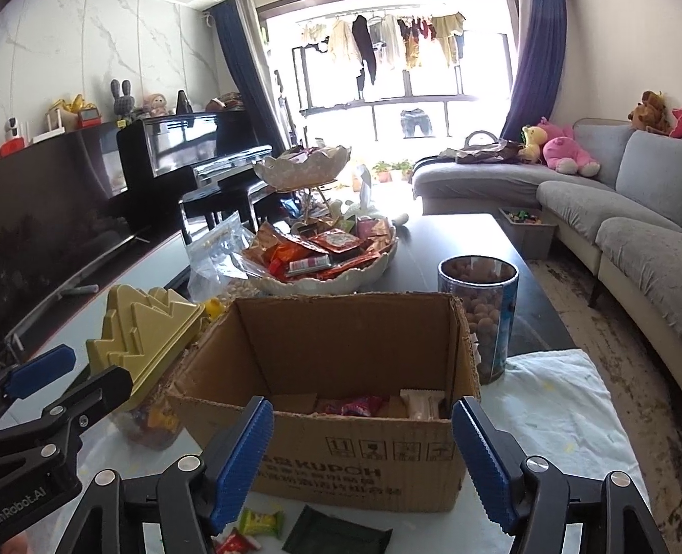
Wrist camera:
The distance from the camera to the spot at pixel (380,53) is 2.6m.
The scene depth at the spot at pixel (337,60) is 2.8m.
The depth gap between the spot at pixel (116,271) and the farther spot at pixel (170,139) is 0.4m.
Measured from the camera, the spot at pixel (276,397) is 0.4m away.
